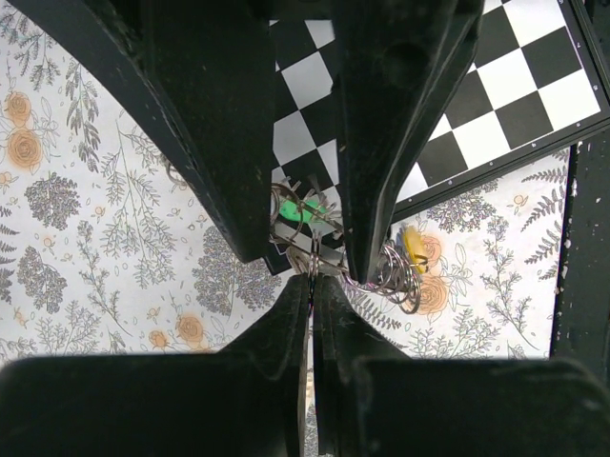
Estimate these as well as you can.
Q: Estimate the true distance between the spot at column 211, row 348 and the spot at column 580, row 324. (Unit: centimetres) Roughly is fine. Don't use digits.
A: thirty-five centimetres
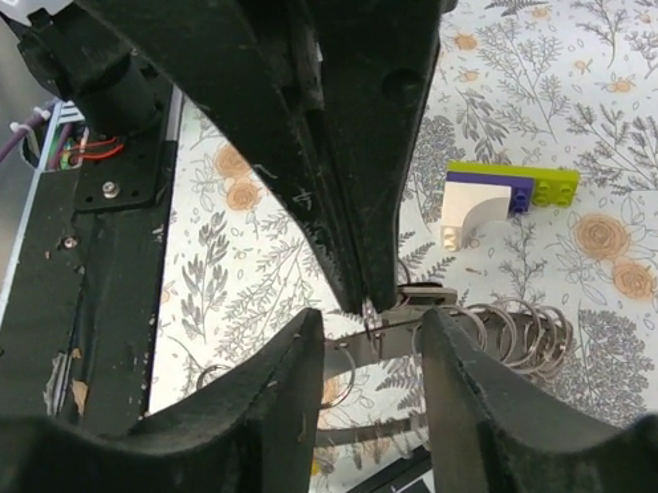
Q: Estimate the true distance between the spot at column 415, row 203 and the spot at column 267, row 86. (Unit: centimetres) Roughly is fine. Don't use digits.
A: thirty-six centimetres
